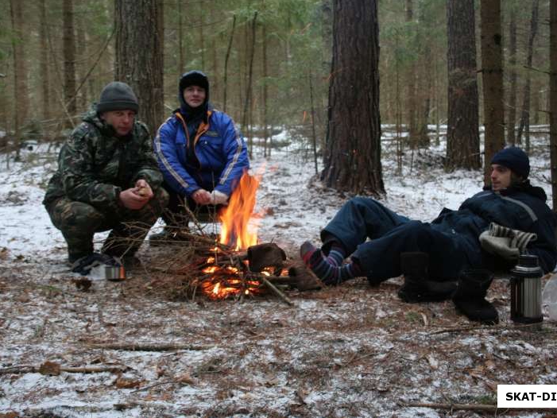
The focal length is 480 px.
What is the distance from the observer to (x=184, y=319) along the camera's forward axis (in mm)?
3298

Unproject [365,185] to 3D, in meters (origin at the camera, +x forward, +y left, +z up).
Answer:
(7.42, -1.35, 0.36)

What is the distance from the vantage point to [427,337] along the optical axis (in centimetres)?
291

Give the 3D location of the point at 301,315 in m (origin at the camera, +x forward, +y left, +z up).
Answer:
(3.38, -0.16, -0.75)

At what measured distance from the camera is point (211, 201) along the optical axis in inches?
182

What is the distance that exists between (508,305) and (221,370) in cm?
230

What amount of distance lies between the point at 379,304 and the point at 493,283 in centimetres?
130

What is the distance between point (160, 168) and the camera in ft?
16.0

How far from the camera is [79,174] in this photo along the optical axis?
14.1 ft

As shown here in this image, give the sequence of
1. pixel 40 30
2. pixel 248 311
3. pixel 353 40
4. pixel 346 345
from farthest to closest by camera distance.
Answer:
pixel 40 30 > pixel 353 40 > pixel 248 311 > pixel 346 345

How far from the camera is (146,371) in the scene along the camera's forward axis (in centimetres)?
253

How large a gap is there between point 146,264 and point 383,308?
7.68 feet

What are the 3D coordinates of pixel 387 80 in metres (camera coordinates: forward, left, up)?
(13.08, -2.99, 3.52)

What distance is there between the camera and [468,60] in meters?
11.4

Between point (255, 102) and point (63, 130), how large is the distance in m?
10.0

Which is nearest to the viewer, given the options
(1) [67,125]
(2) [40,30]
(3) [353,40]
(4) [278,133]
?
(3) [353,40]

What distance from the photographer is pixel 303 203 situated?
733cm

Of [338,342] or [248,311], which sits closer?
[338,342]

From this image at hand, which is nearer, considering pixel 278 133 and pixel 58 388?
pixel 58 388

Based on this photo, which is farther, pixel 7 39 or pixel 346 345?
pixel 7 39

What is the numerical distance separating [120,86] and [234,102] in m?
18.9

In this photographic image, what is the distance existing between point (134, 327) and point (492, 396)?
217 cm

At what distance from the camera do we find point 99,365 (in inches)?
101
